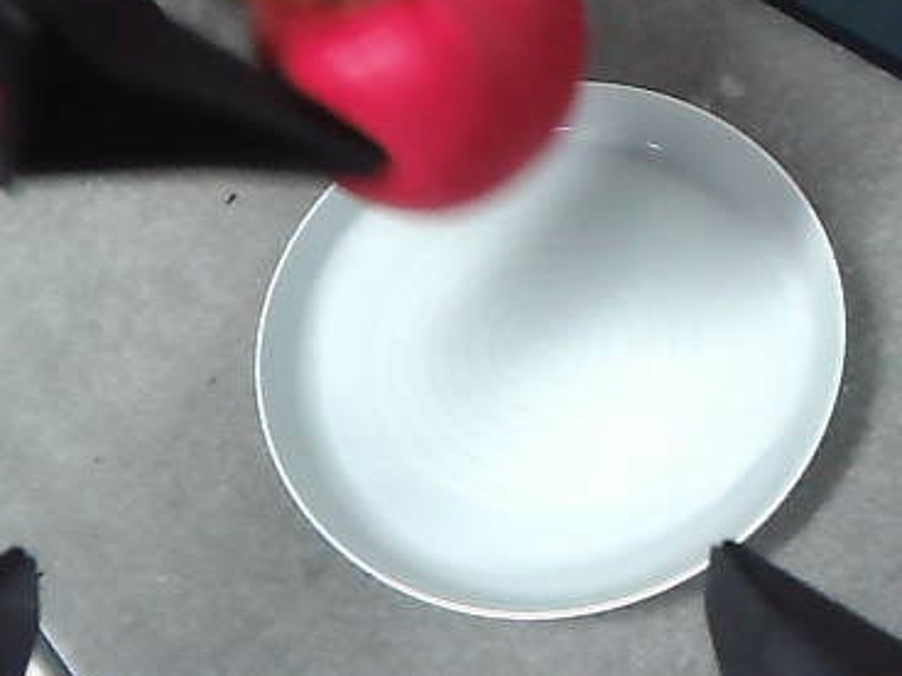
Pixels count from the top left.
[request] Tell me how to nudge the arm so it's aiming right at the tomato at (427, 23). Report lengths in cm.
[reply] 1.0cm right, then 4.7cm up
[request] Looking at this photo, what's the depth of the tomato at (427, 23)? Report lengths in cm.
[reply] Around 22.0cm
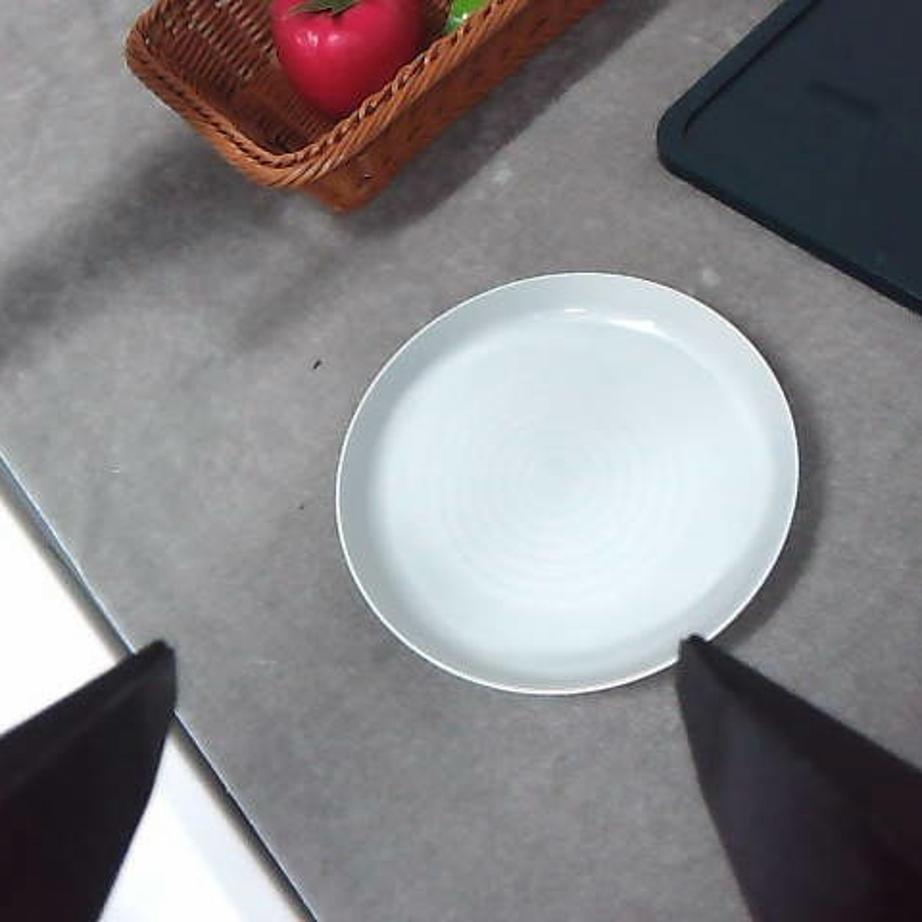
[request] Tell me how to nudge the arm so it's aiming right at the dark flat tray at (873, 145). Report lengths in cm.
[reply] 19.6cm right, then 6.2cm up
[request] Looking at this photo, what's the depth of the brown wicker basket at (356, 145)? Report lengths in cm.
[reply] Around 40.5cm
